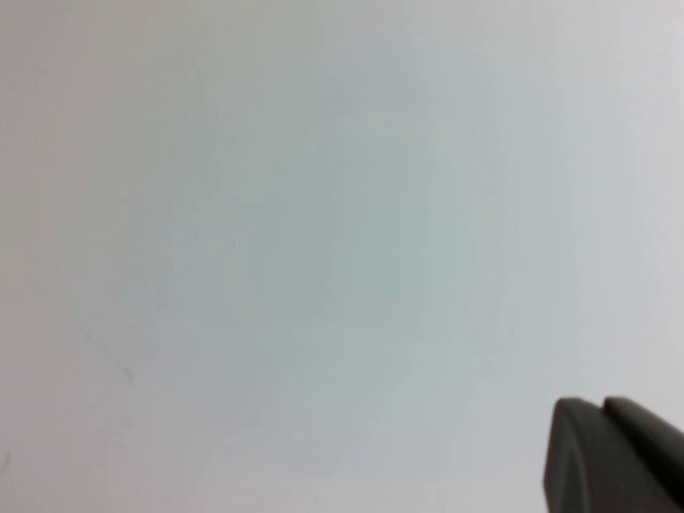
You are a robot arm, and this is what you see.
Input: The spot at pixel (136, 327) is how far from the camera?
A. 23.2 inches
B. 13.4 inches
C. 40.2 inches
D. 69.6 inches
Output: B
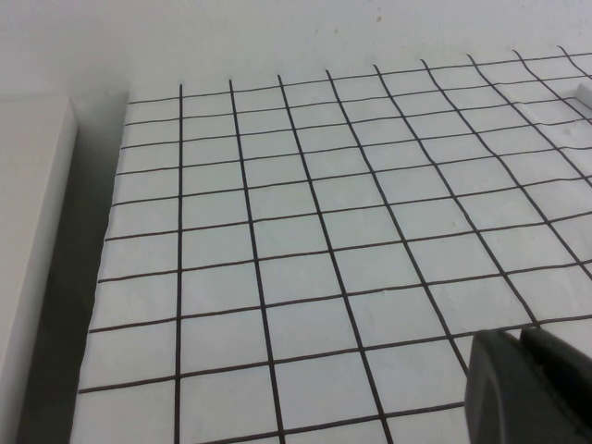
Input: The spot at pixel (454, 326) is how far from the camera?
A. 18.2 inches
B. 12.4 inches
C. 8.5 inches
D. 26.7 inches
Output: B
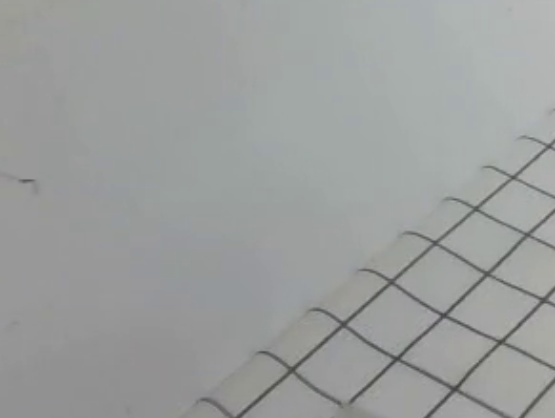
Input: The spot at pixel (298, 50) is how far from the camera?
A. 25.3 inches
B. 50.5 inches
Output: A
